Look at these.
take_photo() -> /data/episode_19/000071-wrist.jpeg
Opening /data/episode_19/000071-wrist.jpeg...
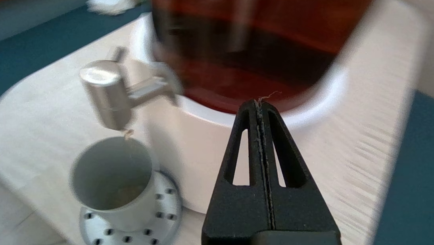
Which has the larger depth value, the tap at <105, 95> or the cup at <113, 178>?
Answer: The cup.
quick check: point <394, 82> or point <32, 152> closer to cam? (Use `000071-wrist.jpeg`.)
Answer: Point <32, 152>.
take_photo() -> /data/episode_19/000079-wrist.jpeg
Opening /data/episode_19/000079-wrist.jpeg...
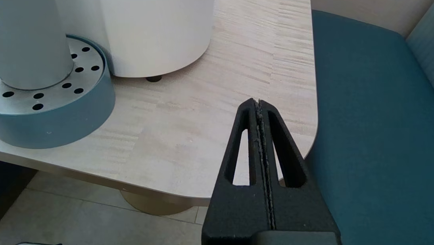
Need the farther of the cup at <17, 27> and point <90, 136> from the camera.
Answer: Point <90, 136>.
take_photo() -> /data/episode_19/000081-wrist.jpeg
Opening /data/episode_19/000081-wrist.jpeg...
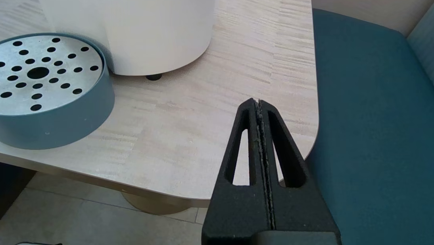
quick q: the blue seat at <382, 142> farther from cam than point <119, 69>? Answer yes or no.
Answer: Yes.
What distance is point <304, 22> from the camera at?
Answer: 0.441 m.
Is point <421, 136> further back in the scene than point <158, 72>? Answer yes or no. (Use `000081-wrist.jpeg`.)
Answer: Yes.
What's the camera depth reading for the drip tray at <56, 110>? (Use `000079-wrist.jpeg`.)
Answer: 0.213 m.
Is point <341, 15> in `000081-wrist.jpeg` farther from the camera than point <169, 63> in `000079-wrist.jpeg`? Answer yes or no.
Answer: Yes.
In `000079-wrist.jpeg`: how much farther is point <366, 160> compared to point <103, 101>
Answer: 0.351 m.
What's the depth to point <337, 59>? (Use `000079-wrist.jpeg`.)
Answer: 0.863 m.
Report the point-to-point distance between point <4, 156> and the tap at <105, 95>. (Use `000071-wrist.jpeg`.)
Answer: 0.354 m.
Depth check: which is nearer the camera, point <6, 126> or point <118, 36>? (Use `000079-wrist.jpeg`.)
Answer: Point <6, 126>.
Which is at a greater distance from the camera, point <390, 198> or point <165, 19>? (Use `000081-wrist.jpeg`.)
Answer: Point <390, 198>.
